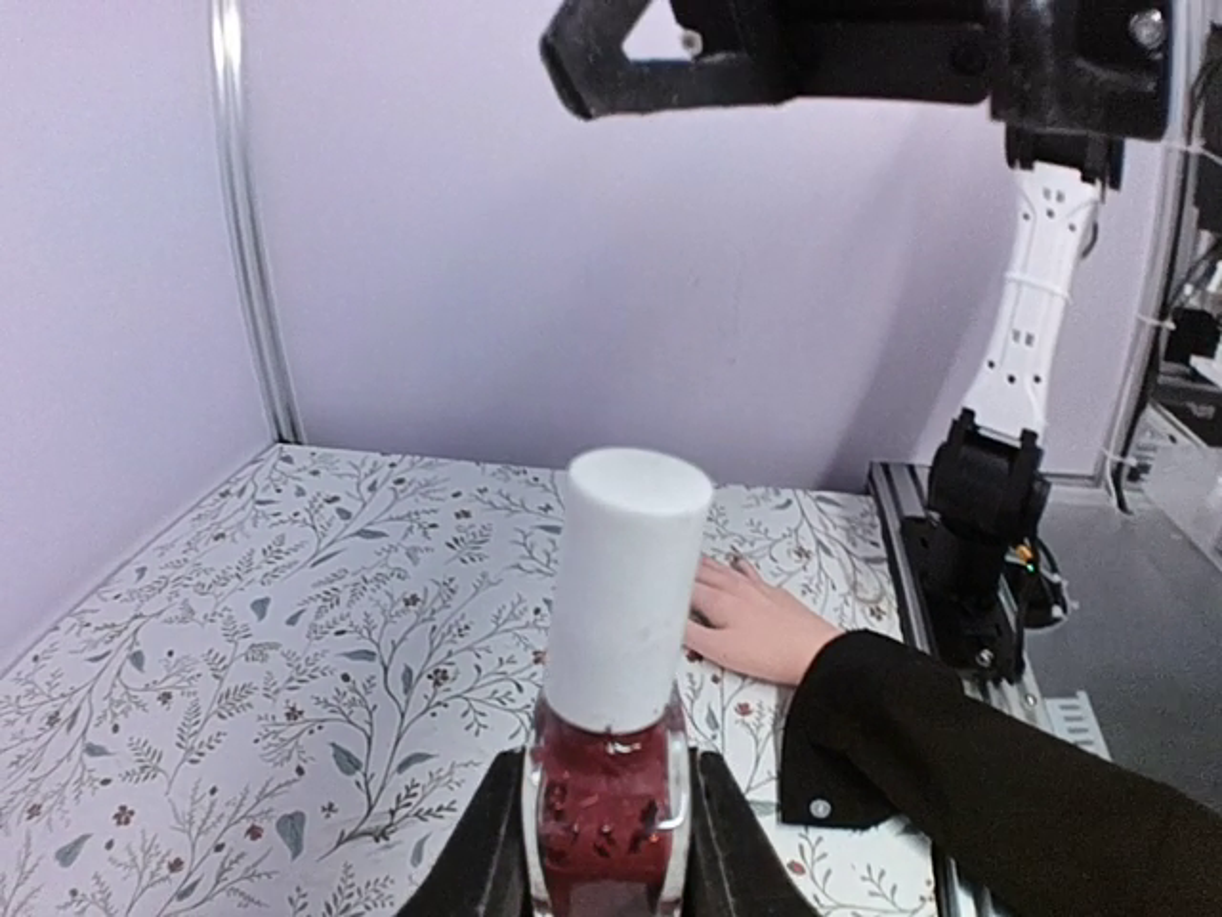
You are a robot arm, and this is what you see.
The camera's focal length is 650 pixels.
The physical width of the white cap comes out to 1.4 centimeters.
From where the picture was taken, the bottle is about 7.1 centimeters away.
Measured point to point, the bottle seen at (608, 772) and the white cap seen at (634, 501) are 3.4 centimeters apart.
